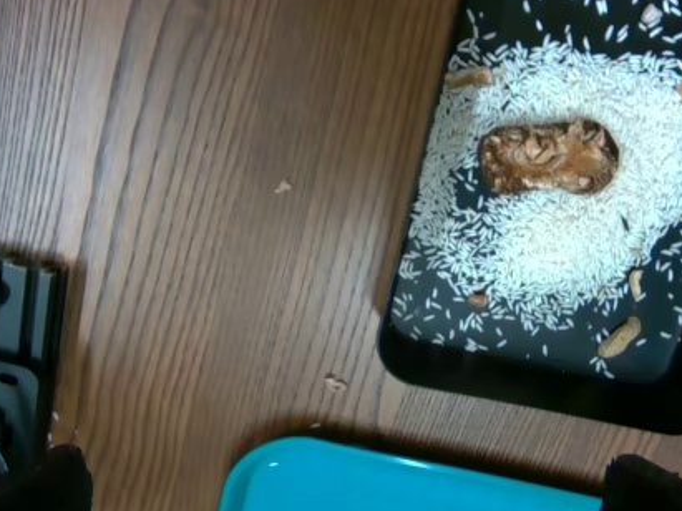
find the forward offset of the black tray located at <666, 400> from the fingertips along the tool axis 18 cm
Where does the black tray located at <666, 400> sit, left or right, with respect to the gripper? Right
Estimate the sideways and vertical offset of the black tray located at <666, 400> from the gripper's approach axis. Right 18 cm, down 12 cm
